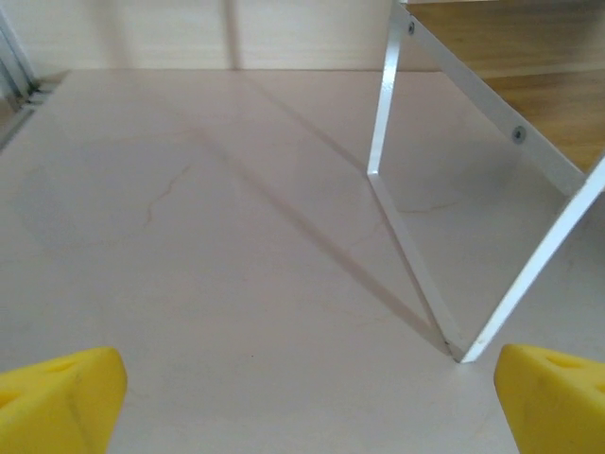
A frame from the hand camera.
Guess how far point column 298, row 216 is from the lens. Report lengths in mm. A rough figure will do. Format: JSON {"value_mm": 343}
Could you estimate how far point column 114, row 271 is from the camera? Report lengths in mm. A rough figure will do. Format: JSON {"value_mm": 296}
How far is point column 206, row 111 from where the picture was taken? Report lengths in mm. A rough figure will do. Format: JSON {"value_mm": 460}
